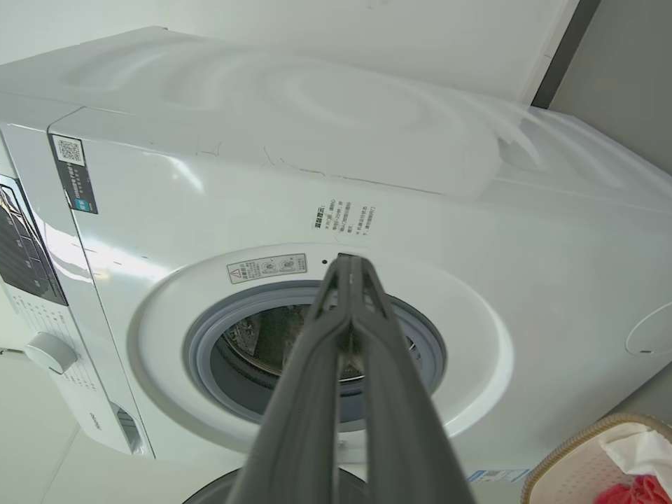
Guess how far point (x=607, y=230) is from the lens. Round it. 12 in.
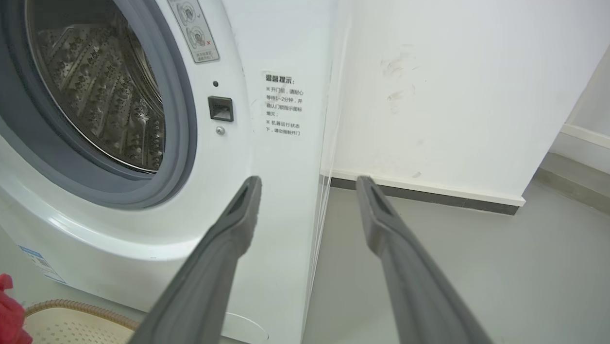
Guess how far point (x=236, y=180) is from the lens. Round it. 11 in.
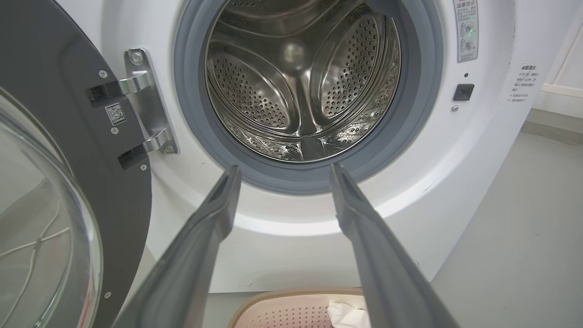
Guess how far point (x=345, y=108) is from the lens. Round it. 29 in.
